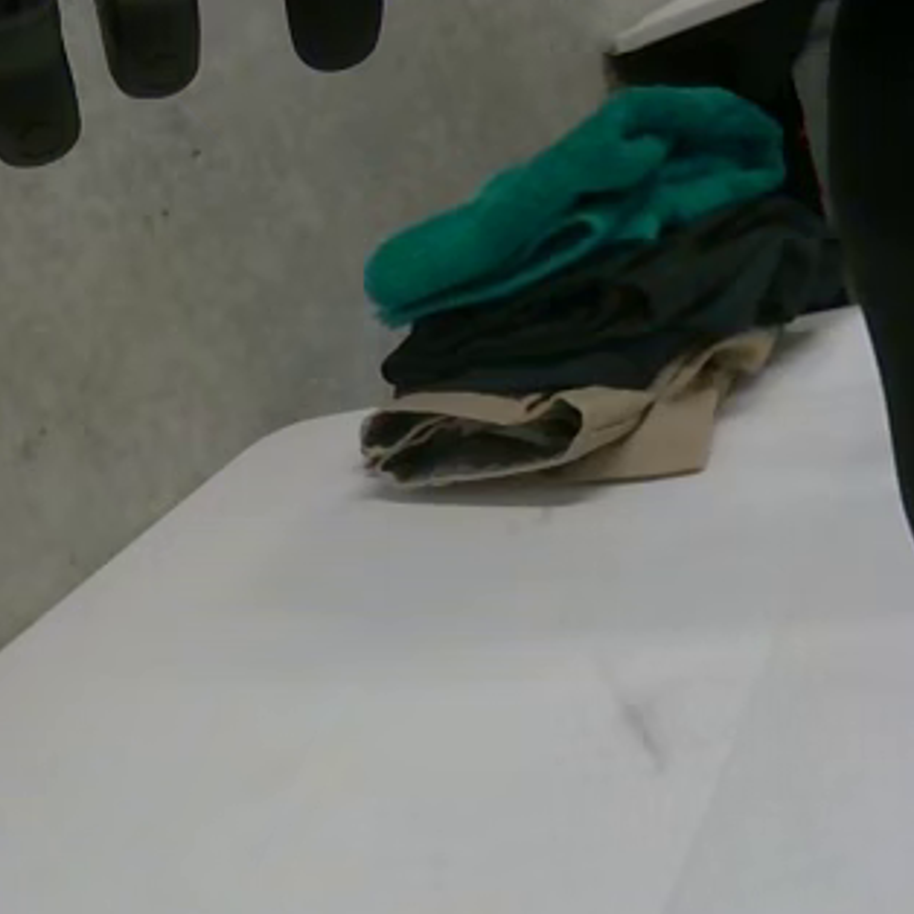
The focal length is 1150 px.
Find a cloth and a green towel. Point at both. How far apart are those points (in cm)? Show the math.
Cloth: at (580, 435), depth ≈ 58.8 cm
Green towel: at (665, 152), depth ≈ 61.8 cm
Difference across the image ≈ 16.3 cm
Depth difference = 61.8 - 58.8 = 3.0 cm
Distance = sqrt(difference across the image^2 + depth difference^2) = sqrt(16.3^2 + 3.0^2) = 16.6 cm
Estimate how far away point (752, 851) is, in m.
0.347
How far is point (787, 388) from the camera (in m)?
0.639
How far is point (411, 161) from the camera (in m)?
1.263
